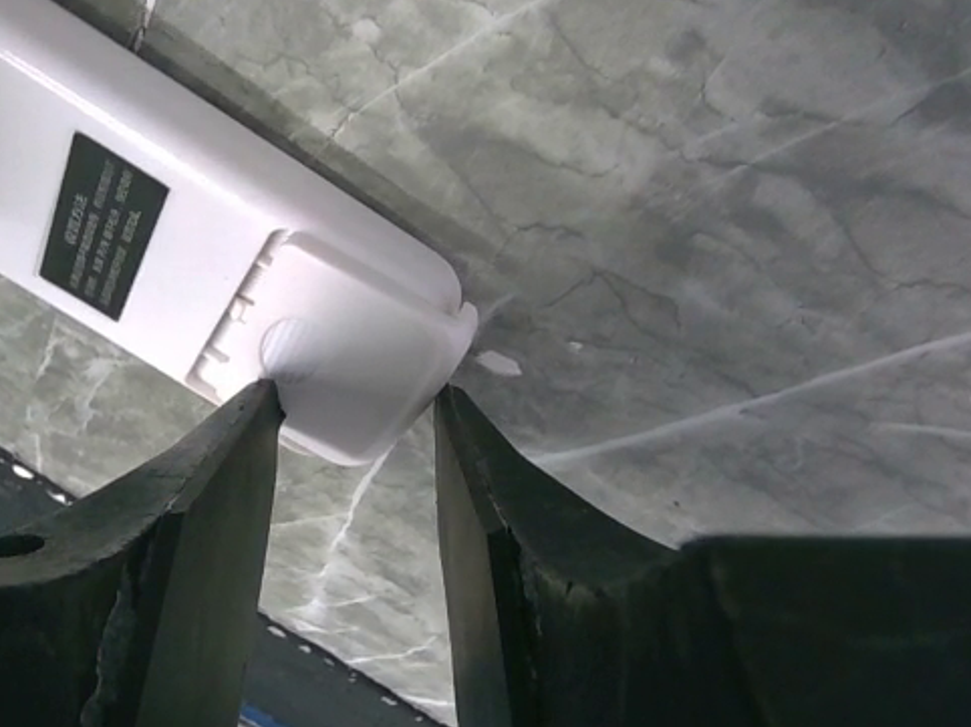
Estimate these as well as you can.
<question>What's the horizontal offset of the battery cover at (337,309) from the tool tip in this view?</question>
<answer>left 2 mm</answer>
